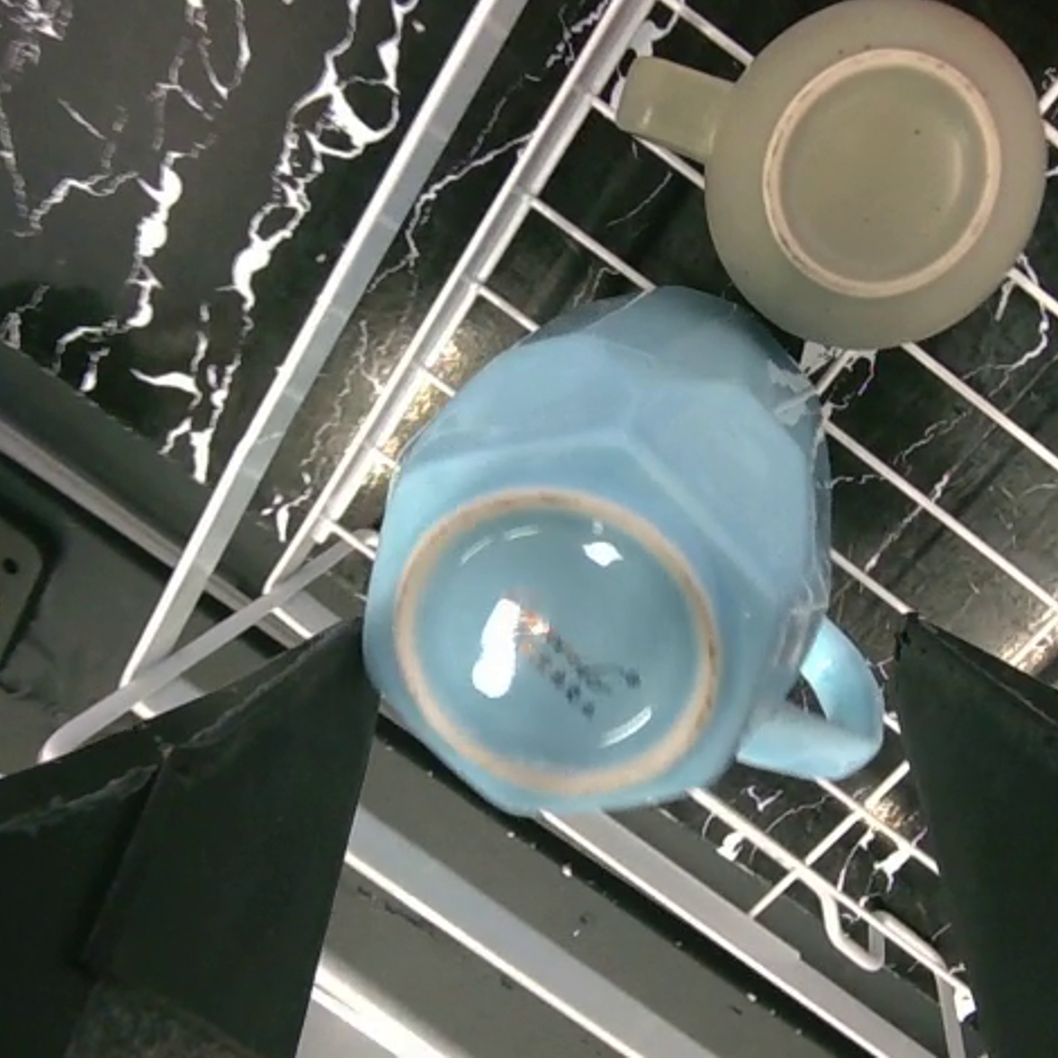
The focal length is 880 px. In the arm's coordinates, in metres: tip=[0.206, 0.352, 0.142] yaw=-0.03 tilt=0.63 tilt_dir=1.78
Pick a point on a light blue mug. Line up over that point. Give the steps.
Light blue mug: pixel (595, 624)
Spot straight below the gripper: (635, 642)
Error right in the image ~ 0.000 m
Error up in the image ~ 0.013 m
Image right, in the arm's axes = (cos(yaw), sin(yaw)) = (cos(-0.03), sin(-0.03)) = (1.000, -0.030)
Image up, in the arm's axes = (-sin(yaw), cos(yaw)) = (0.030, 1.000)
Move = error right * image right + error up * image up = 0.000 * (1.000, -0.030) + 0.013 * (0.030, 1.000) = (0.000, 0.013) m
Goal = tip + move = (0.206, 0.352) + (0.000, 0.013) = (0.206, 0.365) m
Distance to move = sqrt(0.000**2 + 0.013**2) = 0.013 m
Lined up before the move (within 0.02 m)? 0.013 < 0.02, so yes
